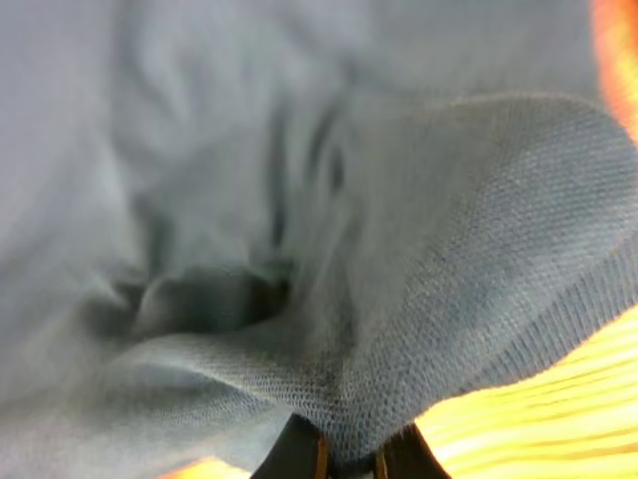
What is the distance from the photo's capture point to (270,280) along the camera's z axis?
0.27m

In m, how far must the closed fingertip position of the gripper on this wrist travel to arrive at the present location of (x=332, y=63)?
0.20

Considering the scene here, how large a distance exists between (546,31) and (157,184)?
242 millimetres

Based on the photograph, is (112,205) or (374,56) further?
(112,205)

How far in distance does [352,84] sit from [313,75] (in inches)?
0.93

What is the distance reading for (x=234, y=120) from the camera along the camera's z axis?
0.26m

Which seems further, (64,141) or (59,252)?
(59,252)

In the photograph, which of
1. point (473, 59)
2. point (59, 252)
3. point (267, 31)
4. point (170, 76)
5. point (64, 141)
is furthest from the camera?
point (59, 252)

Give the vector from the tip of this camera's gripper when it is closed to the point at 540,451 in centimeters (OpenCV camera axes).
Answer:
(12.4, 9.2, 15.1)

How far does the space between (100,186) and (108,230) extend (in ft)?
0.10

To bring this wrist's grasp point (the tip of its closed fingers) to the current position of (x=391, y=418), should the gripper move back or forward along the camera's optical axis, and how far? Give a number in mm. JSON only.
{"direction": "back", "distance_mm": 23}

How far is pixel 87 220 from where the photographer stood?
30.6 cm

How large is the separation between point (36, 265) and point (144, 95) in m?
0.15

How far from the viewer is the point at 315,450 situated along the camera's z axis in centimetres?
6.2

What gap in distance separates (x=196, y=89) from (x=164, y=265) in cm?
11.4

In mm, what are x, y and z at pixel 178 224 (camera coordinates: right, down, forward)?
(-90, -10, 288)

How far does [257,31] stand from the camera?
245 mm

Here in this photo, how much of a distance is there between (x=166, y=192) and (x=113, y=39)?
0.10m

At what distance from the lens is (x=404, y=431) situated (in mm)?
67

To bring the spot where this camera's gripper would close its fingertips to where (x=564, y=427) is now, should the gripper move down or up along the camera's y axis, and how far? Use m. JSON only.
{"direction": "down", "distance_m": 0.075}

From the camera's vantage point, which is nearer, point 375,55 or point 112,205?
point 375,55

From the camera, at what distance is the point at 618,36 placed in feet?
0.64

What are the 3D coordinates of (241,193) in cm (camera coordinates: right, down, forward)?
(-4.7, -2.8, 27.1)

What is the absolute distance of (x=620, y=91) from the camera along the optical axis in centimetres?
19.9

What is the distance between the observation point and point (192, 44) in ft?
0.84

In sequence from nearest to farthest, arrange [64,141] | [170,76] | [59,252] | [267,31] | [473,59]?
[473,59] → [267,31] → [170,76] → [64,141] → [59,252]

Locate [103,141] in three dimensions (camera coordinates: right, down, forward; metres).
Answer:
(-0.137, -0.063, 0.288)
